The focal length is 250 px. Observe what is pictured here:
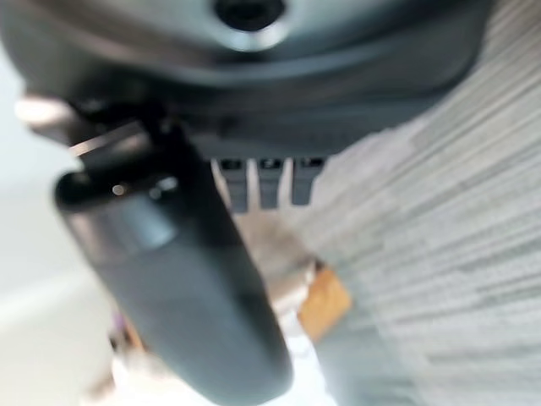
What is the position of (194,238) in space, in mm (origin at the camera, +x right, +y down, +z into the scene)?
(-19, 7, 65)

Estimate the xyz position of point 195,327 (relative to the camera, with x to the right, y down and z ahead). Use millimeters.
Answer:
(-21, 33, 74)

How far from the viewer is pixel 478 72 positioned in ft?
1.704

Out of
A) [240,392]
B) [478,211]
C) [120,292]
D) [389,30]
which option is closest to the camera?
[389,30]

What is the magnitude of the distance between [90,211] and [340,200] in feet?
2.388

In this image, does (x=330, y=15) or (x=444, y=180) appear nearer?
(x=330, y=15)

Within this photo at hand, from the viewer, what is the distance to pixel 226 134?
2.47 inches

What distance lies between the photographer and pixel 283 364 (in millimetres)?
99

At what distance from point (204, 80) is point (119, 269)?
48mm

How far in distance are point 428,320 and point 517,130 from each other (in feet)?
1.541

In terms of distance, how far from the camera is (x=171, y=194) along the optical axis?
61 millimetres

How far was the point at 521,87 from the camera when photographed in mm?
485

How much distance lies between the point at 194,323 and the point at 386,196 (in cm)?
66.6

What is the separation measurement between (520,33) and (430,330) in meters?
0.663

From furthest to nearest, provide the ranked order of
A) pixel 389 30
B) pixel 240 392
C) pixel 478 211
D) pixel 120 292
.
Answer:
pixel 478 211 → pixel 240 392 → pixel 120 292 → pixel 389 30

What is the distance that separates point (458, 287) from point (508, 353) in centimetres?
16.2

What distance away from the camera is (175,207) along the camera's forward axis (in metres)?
0.062

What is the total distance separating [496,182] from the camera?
0.519 m

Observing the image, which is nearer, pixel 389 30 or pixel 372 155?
pixel 389 30

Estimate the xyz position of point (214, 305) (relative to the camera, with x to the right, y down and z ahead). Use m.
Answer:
(-0.016, 0.027, 0.072)

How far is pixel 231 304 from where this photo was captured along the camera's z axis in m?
0.075

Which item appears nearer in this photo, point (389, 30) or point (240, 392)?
point (389, 30)

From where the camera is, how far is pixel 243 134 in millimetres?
63
